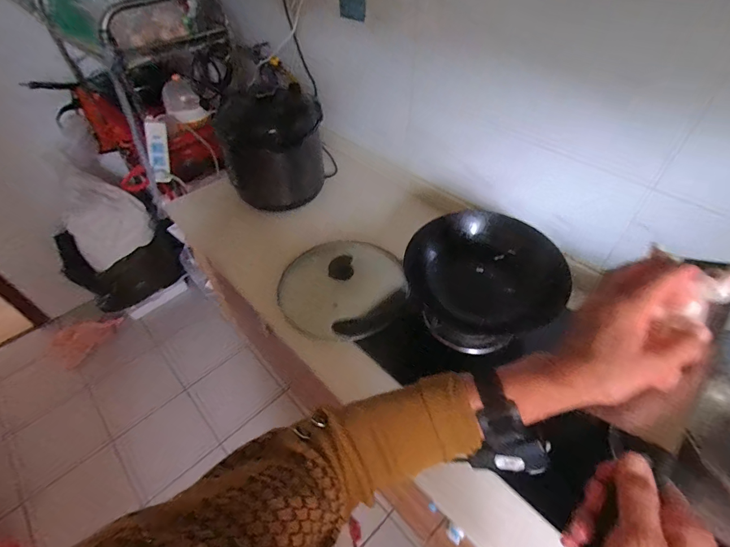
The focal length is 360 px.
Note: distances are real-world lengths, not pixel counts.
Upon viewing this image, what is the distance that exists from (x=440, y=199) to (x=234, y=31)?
2.798ft

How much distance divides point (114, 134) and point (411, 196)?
1367mm

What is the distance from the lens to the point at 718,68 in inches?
31.98

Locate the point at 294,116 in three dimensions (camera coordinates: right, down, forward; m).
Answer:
(-0.185, -0.410, 0.951)

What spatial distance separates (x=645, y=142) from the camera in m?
0.924

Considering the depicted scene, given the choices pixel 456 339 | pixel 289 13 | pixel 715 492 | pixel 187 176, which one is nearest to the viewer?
pixel 715 492

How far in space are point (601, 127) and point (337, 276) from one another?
0.797 m

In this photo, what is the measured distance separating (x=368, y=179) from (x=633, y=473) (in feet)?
3.300

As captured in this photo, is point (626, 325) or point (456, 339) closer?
point (626, 325)

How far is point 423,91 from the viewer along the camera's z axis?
1.018m

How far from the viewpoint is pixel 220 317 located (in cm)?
163.8

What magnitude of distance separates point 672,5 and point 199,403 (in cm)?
199.6

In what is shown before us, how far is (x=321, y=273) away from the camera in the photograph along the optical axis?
0.926 metres

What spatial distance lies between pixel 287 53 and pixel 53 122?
1.091 m

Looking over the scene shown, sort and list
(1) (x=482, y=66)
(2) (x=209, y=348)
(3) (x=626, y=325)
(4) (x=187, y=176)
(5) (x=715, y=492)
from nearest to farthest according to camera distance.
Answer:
(3) (x=626, y=325) < (5) (x=715, y=492) < (1) (x=482, y=66) < (4) (x=187, y=176) < (2) (x=209, y=348)

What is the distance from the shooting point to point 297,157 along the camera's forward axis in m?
1.019

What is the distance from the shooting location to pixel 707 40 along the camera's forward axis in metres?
0.787

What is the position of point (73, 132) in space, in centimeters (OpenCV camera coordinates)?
(-117.0, -56.5, 146.3)

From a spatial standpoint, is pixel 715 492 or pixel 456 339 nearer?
pixel 715 492

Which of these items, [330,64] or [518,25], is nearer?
[518,25]

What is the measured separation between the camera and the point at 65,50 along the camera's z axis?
1323 millimetres

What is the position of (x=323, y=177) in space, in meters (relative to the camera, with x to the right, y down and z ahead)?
(-0.128, -0.296, 1.129)

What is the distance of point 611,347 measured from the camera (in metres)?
0.304
